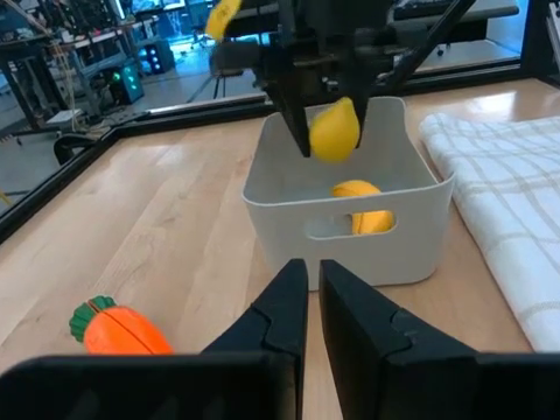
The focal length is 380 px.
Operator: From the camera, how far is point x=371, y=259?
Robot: 25.1 cm, roughly.
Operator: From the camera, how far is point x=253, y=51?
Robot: 28.8 cm, roughly.
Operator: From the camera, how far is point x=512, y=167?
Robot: 34.1 cm, roughly.
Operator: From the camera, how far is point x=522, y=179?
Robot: 32.2 cm, roughly.
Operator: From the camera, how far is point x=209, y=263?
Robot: 33.7 cm, roughly.
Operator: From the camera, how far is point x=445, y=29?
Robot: 58.9 cm, roughly.
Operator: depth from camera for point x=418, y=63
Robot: Its depth is about 62.0 cm.
